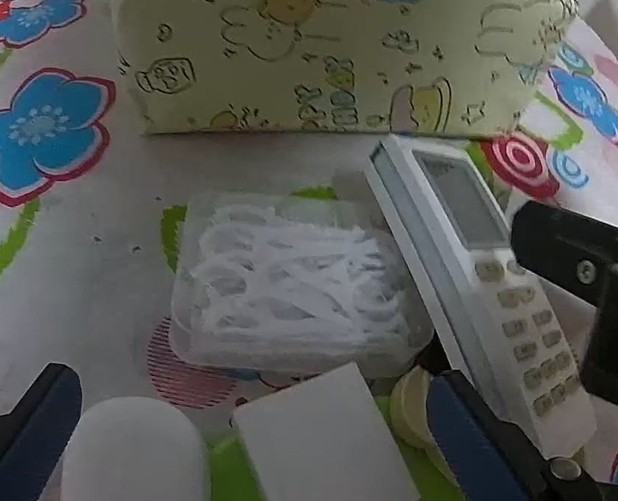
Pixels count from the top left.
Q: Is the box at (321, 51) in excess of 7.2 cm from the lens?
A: Yes.
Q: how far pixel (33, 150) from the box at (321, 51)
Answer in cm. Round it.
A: About 14 cm.
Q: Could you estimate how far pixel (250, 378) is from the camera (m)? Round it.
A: About 0.15 m.
